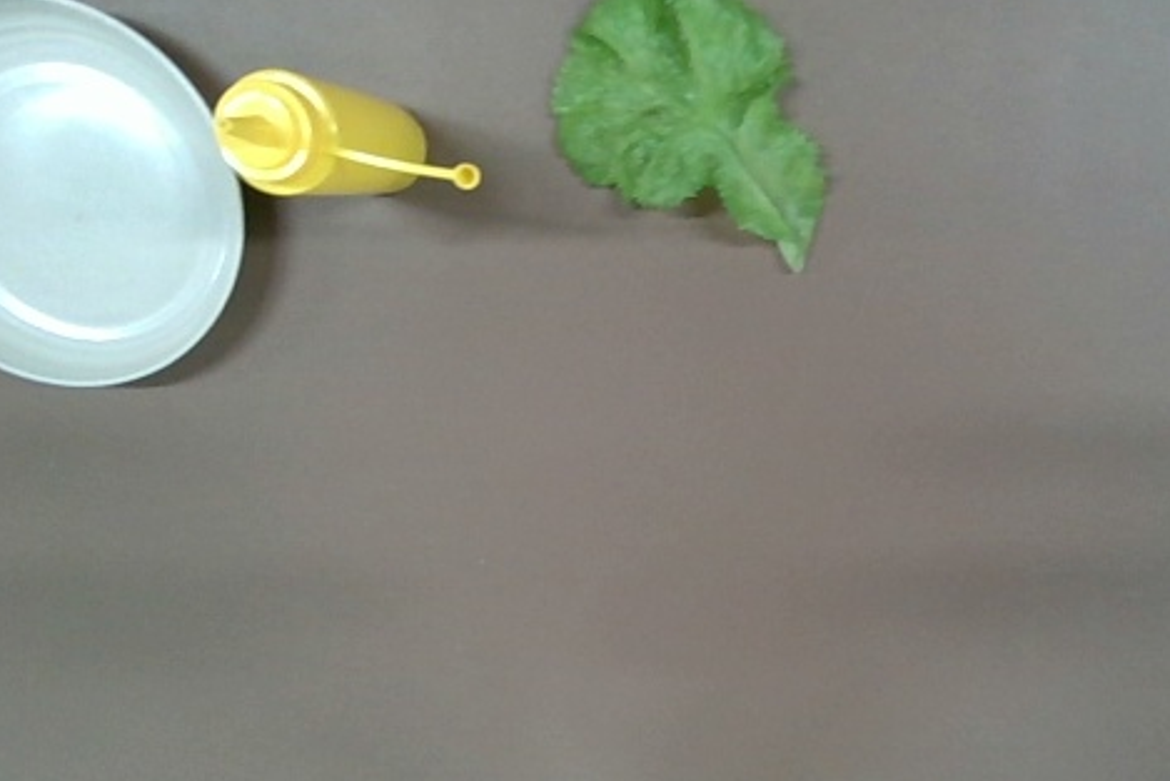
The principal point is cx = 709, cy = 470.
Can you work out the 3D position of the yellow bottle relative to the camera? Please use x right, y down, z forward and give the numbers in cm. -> (-15.9, -13.0, 37.4)
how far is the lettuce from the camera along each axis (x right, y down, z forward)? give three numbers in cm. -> (-1.9, -20.3, 49.8)
